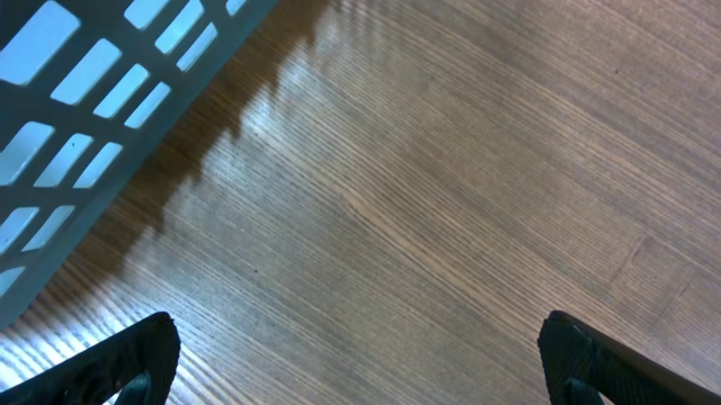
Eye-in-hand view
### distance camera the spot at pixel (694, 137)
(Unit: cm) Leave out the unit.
23

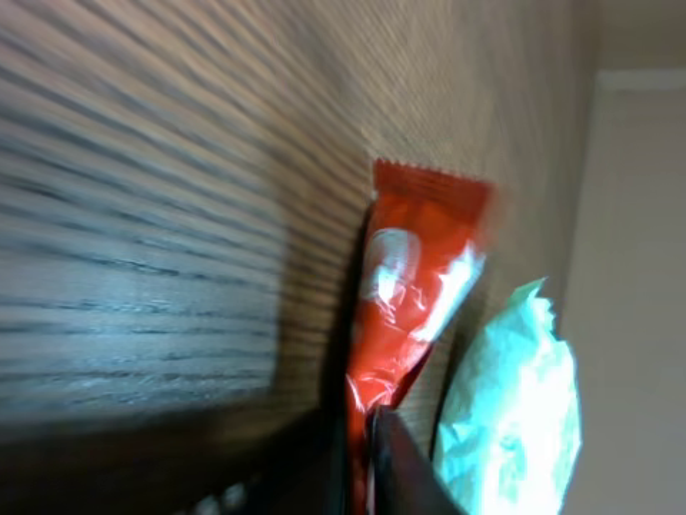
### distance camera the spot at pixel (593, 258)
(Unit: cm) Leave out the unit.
58

